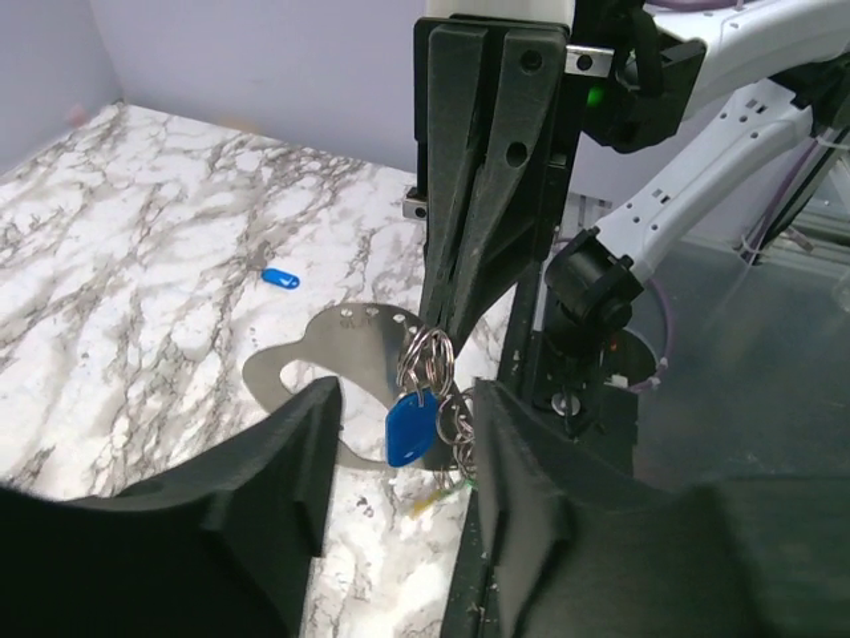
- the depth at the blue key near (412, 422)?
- about 19.0 cm
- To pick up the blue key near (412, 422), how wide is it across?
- about 1.8 cm
